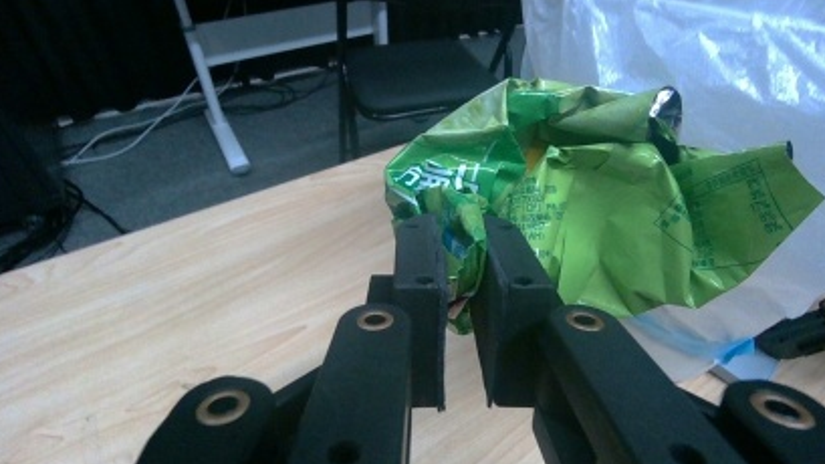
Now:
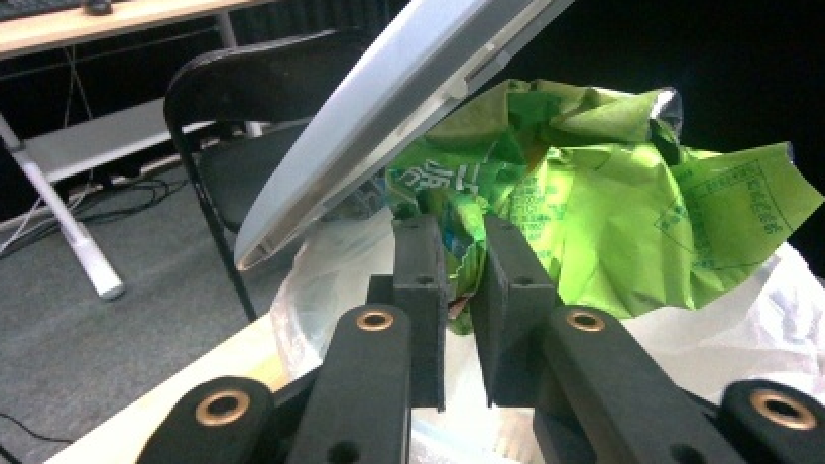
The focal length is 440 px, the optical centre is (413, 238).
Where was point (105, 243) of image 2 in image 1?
[239, 130]
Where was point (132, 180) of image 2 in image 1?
[266, 83]
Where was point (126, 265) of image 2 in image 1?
[253, 151]
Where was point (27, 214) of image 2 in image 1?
[179, 97]
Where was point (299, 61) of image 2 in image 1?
out of view
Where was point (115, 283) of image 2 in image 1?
[244, 162]
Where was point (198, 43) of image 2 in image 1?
out of view
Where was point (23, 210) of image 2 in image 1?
[176, 93]
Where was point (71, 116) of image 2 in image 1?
[231, 10]
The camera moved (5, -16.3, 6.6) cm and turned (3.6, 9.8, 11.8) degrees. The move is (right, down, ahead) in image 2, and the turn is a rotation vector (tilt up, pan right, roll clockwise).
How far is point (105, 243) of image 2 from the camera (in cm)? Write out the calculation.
Match in image 1: (239, 130)
Lens distortion: small
Corrected for the turn = (239, 130) rotated by (-3.6, -9.8, -11.8) degrees = (130, 199)
Parallax in y = 199 - 243 = -44 px
Pixels from centre = 199 - 238 = -39 px
Depth = (focal length · move down - pixels from centre · move ahead) / parallax = (440 · (-16.3) - (-39) · 6.6) / (-44) = (-7172 - (-257.4)) / (-44) = -6914.6 / (-44) = 157.2 cm
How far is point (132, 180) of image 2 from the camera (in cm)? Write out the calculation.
Match in image 1: (266, 83)
Lens distortion: small
Corrected for the turn = (266, 83) rotated by (-3.6, -9.8, -11.8) degrees = (152, 145)
Parallax in y = 145 - 180 = -35 px
Pixels from centre = 145 - 238 = -93 px
Depth = (focal length · move down - pixels from centre · move ahead) / parallax = (440 · (-16.3) - (-93) · 6.6) / (-35) = (-7172 - (-613.8)) / (-35) = -6558.2 / (-35) = 187.4 cm
